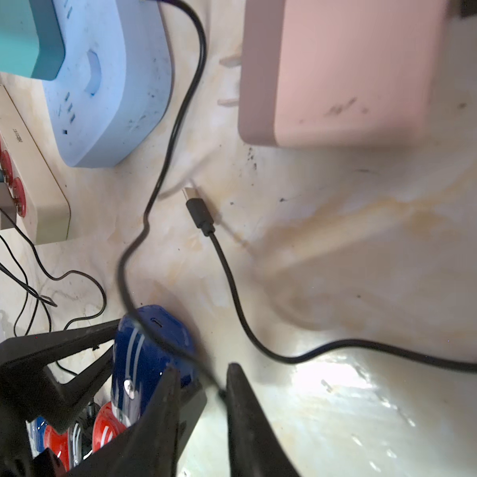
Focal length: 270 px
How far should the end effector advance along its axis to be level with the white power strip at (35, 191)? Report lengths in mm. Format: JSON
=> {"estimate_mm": 177}
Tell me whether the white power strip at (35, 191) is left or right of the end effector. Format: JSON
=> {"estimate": "left"}
